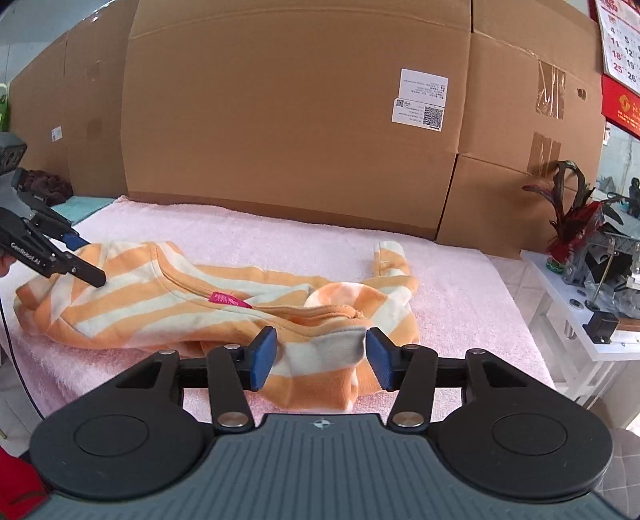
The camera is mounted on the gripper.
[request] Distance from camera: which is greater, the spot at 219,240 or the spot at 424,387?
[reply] the spot at 219,240
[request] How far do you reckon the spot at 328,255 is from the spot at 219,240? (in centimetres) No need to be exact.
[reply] ~16 centimeters
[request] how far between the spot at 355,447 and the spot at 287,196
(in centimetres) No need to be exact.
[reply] ~48 centimeters
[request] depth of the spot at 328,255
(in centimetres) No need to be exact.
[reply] ~39 centimeters
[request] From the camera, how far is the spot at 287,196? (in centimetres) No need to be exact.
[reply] ~50 centimeters
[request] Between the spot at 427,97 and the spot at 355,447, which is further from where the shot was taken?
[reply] the spot at 427,97
